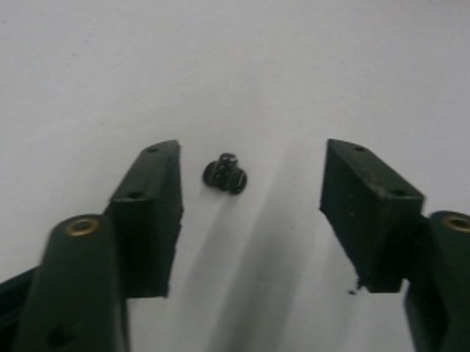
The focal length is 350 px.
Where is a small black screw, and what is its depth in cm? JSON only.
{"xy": [225, 172], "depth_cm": 17.6}
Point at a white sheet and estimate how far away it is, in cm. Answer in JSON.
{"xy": [16, 96], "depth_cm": 16.0}
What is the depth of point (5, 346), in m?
0.066
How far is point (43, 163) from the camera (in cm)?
14.3
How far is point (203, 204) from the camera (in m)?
0.165
